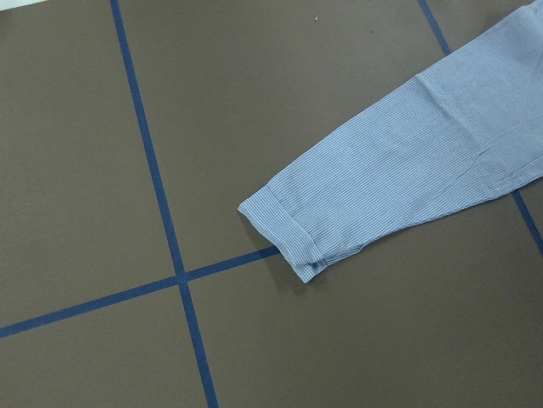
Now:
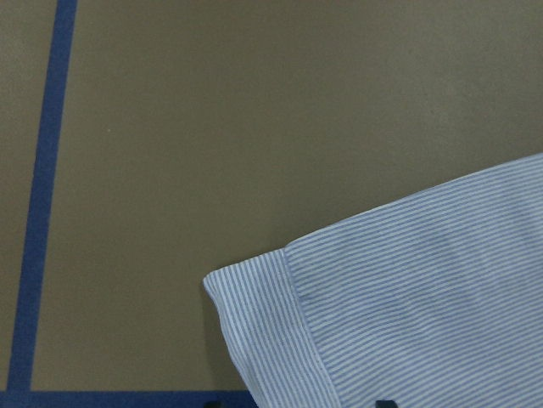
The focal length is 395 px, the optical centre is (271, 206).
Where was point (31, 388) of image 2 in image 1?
[185, 271]
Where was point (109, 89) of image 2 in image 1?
[170, 147]
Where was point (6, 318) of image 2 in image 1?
[165, 248]
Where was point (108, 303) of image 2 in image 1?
[202, 230]
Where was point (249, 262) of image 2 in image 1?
[253, 195]
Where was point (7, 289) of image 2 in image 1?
[161, 237]
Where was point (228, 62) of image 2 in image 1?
[215, 117]
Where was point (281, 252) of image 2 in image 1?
[265, 186]
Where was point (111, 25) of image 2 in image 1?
[161, 120]
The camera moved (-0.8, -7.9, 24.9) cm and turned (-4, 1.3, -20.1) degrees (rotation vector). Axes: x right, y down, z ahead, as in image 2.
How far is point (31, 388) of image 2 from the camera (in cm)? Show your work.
Same point in image 1: (185, 271)
Lens distortion: small
Without the rotation = (185, 271) rotated by (4, -1.3, 20.1) degrees = (164, 209)
Disparity in y = 209 - 388 = -179 px
Pixels from centre = 209 - 206 = 3 px
Depth = (focal length * move down - pixels from centre * move ahead) / disparity = (395 * (-7.9) - 3 * 24.9) / (-179) = (-3120.5 - 74.7) / (-179) = -3195.2 / (-179) = 17.9 cm
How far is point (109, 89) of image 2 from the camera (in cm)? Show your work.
Same point in image 1: (170, 147)
Lens distortion: small
Without the rotation = (170, 147) rotated by (4, -1.3, 20.1) degrees = (191, 85)
Disparity in x = 191 - 109 = 82 px
Pixels from centre = 191 - 271 = -80 px
Depth = (focal length * move right - pixels from centre * move ahead) / disparity = (395 * (-0.8) - (-80) * 24.9) / 82 = (-316 - (-1992)) / 82 = 1676 / 82 = 20.4 cm
